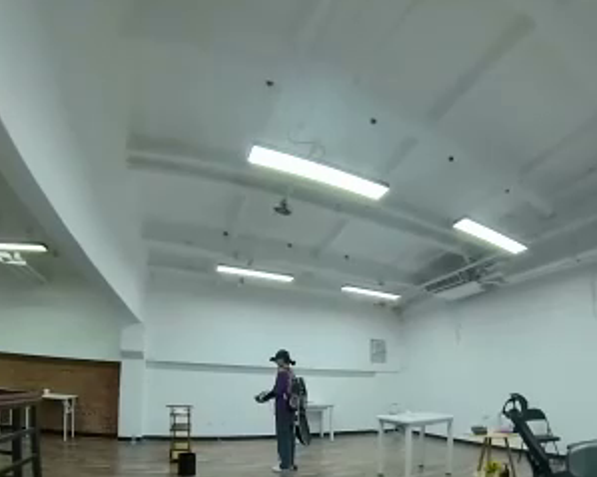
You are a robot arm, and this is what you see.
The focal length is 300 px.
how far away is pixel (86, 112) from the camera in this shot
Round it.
About 201 centimetres from the camera.

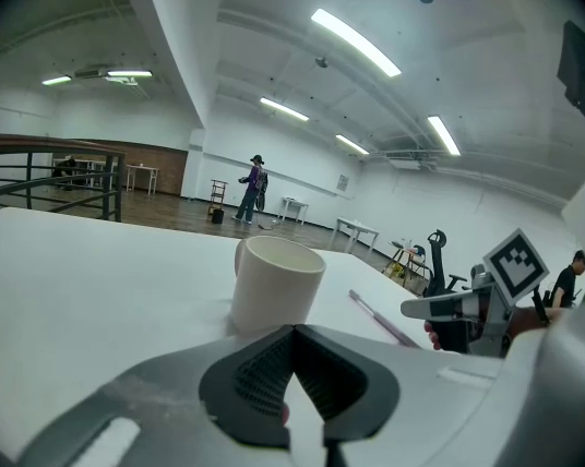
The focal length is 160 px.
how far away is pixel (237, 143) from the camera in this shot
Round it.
About 436 centimetres from the camera.

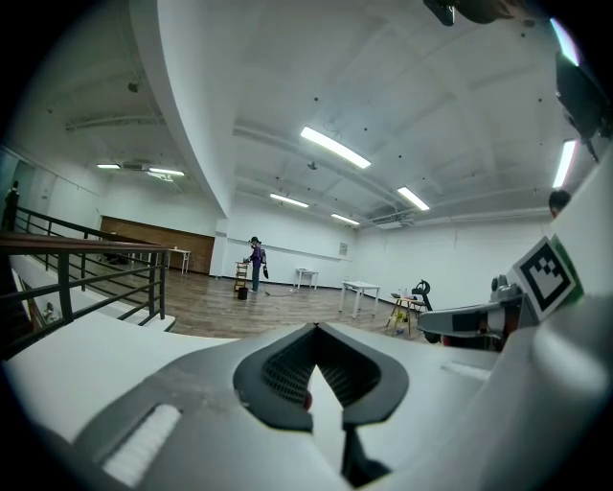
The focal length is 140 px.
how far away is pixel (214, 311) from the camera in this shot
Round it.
About 207 centimetres from the camera.

